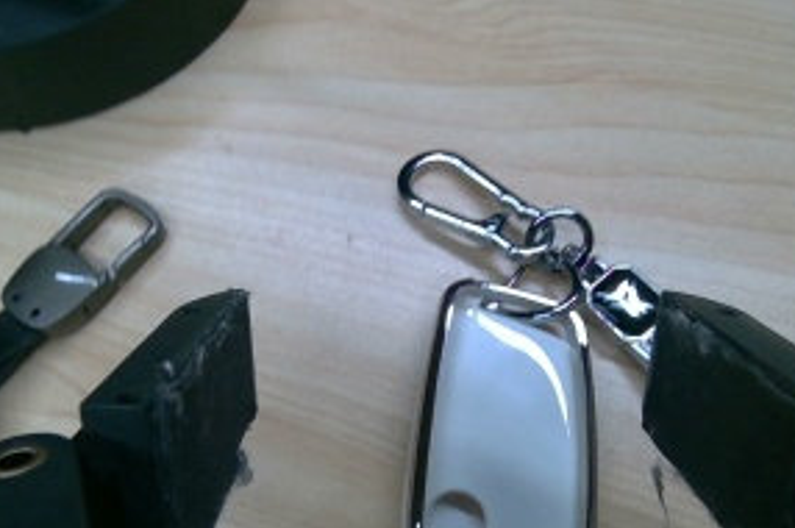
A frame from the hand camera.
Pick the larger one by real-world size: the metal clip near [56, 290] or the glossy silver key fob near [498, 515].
the glossy silver key fob
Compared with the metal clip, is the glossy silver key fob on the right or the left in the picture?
right
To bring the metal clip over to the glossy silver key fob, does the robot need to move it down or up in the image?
down
